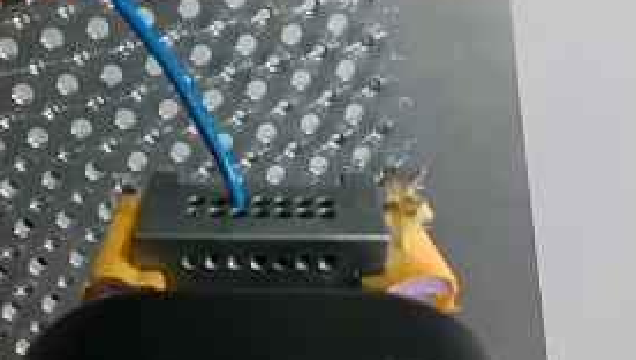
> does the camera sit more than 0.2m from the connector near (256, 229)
No.
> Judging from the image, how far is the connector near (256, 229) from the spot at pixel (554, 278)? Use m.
0.279
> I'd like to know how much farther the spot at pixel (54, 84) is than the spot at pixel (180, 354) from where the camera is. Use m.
0.215
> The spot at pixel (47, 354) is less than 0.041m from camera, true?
No.
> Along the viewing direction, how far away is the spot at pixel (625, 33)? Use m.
0.325
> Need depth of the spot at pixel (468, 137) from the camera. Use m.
0.321
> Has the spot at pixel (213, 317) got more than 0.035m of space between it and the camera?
Yes.
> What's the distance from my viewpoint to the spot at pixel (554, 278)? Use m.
0.361
